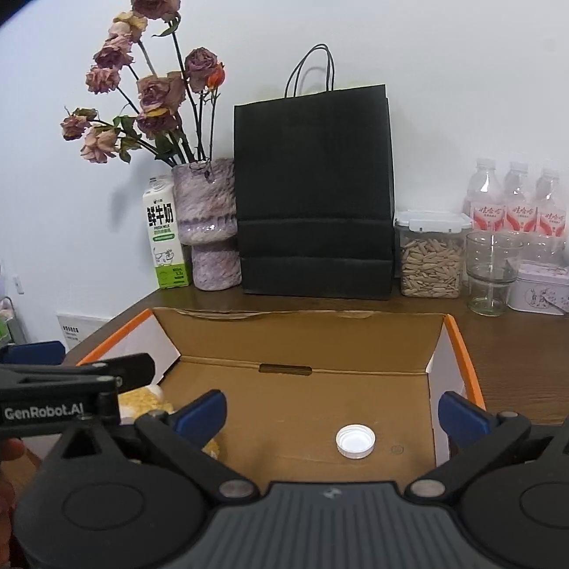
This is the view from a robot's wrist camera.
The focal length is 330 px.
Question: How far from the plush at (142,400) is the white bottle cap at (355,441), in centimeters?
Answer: 16.6 centimetres

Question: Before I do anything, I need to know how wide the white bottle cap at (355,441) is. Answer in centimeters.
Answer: 3.1 centimetres

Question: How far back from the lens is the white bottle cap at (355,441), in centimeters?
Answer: 23.6 centimetres

